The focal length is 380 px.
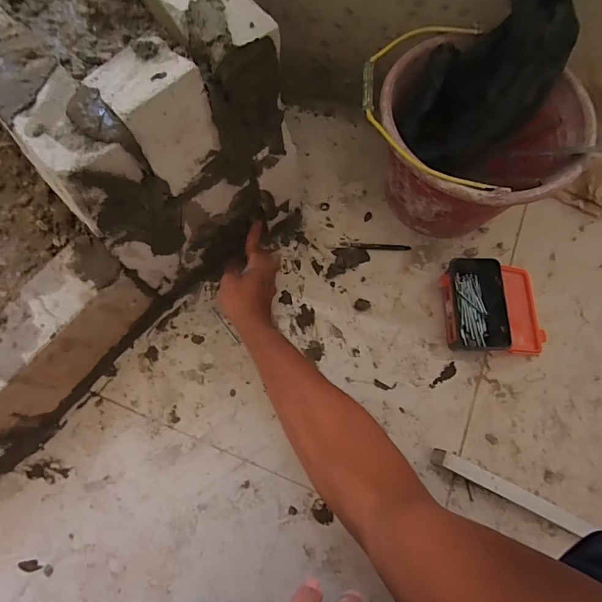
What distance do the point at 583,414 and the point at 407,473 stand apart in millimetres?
412

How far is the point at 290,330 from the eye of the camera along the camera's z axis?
0.62 m

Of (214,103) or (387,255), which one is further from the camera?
(387,255)

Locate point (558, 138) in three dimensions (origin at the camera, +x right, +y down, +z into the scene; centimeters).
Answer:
(36.3, -22.9, 54.1)

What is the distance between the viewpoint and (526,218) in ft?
2.18

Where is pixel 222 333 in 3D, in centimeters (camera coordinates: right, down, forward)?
(-12.4, 5.1, 61.0)

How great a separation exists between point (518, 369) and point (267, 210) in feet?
1.51

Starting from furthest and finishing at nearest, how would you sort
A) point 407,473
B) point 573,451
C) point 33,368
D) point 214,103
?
1. point 573,451
2. point 33,368
3. point 214,103
4. point 407,473

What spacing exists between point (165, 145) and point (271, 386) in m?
0.28

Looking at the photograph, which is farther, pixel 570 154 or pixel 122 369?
pixel 122 369

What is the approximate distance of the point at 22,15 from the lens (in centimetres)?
41.4

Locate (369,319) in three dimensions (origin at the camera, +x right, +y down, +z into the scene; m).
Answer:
(0.111, 0.030, 0.624)

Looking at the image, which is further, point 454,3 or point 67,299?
point 454,3

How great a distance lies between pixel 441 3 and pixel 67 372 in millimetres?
724

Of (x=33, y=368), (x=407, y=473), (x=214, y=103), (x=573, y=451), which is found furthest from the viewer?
(x=573, y=451)

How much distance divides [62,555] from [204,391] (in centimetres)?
28.1

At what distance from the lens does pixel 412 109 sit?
0.52 m

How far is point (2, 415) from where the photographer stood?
466 mm

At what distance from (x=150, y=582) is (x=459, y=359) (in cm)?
53.9

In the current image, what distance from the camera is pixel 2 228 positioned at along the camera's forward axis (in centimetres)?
50.3

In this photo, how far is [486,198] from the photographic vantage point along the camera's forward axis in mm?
470

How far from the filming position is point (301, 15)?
0.60 m

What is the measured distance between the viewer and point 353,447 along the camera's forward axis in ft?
1.19
